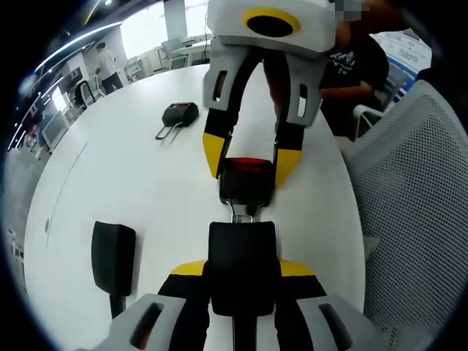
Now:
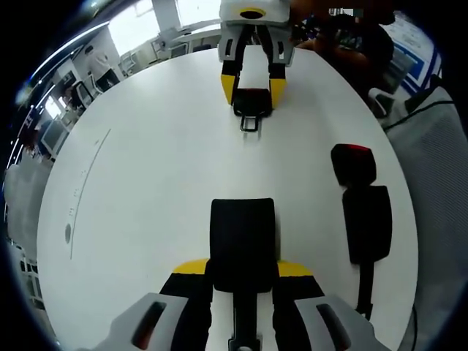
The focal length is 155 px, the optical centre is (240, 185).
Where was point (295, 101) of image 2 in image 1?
hidden
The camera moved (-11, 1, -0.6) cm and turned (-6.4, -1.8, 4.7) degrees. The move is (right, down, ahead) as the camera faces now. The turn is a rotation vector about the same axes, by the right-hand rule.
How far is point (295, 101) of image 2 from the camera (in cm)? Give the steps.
Match in image 1: hidden, so can't triangulate
Depth by eye ≈ 21.8 cm
